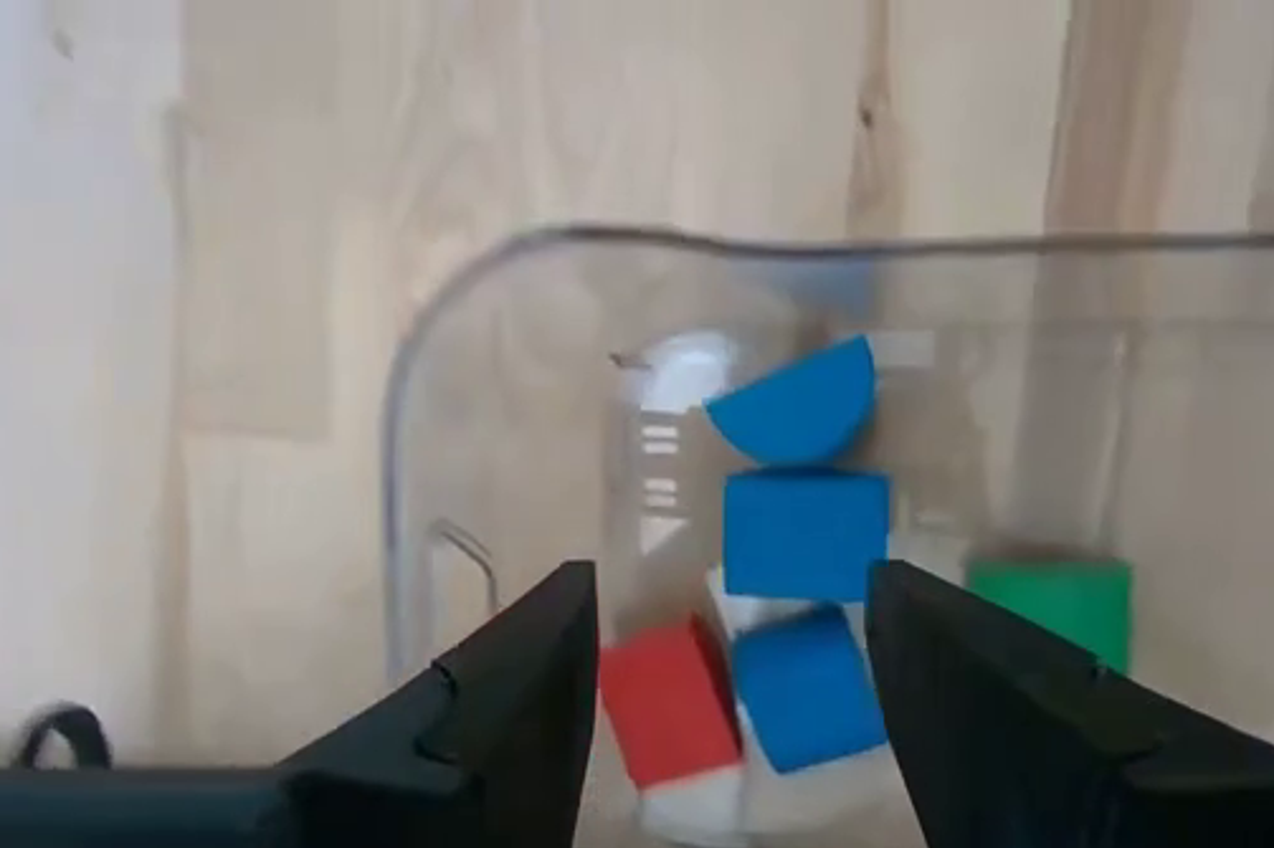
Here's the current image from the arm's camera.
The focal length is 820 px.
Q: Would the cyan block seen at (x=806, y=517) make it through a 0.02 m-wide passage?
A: no
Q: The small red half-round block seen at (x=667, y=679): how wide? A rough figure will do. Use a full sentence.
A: The breadth of the small red half-round block seen at (x=667, y=679) is about 0.03 m.
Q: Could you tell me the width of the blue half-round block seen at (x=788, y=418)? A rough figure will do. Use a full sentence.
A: Side to side, the width of the blue half-round block seen at (x=788, y=418) is about 0.02 m.
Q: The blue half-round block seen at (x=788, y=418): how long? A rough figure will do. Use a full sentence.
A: The true length of the blue half-round block seen at (x=788, y=418), not its pixel size, is 0.03 m.
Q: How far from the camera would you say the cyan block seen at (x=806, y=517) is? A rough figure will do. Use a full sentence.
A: The picture puts the cyan block seen at (x=806, y=517) at a depth of 0.19 m.
